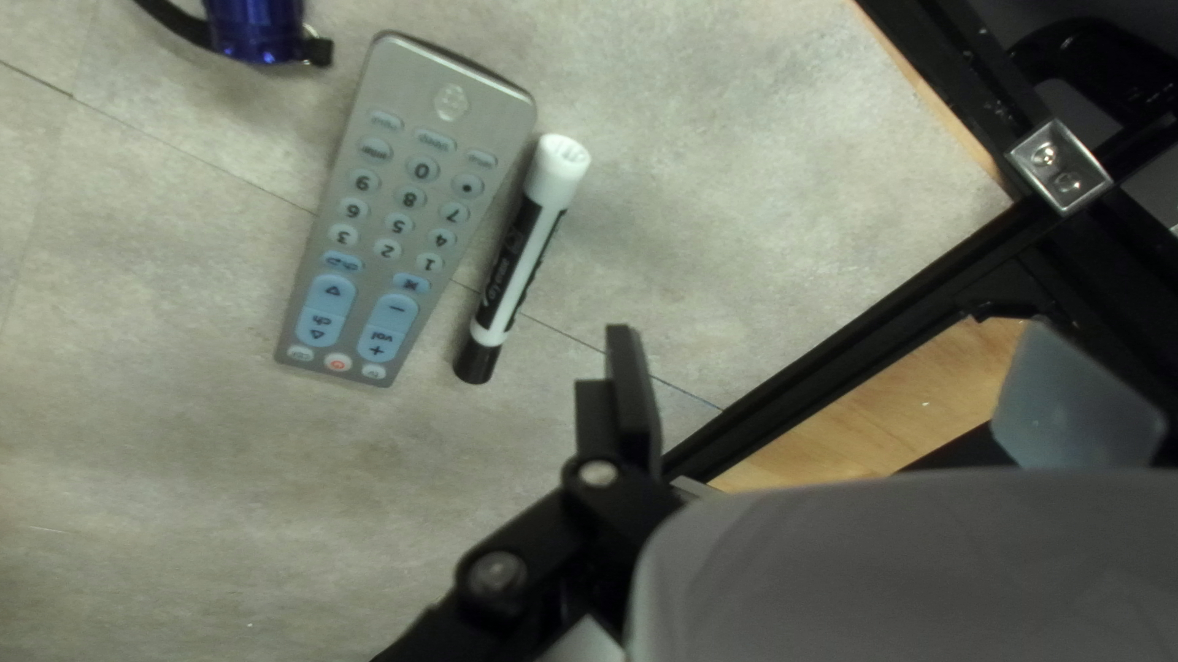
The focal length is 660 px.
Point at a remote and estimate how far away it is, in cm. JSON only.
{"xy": [439, 122], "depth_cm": 19.0}
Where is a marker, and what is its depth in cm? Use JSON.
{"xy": [558, 166], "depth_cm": 21.6}
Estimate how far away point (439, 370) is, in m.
0.310
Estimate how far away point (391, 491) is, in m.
0.381
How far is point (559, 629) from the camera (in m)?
0.103
